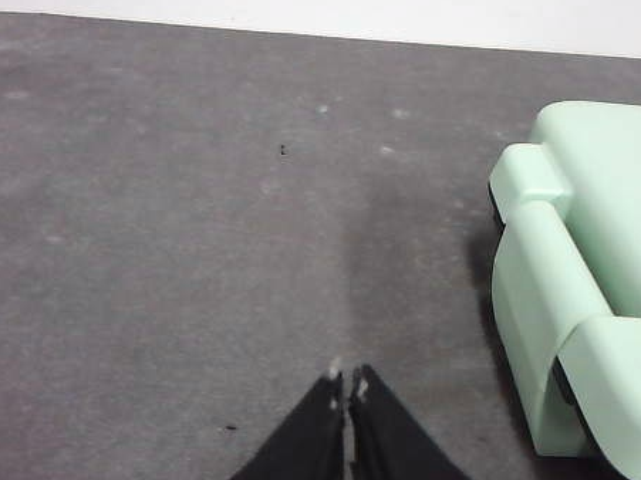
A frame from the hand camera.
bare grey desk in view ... 1
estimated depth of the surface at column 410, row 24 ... 67.8 centimetres
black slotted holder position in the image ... no black slotted holder visible
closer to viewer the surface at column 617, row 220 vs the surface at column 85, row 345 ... the surface at column 617, row 220
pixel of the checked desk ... not in the image
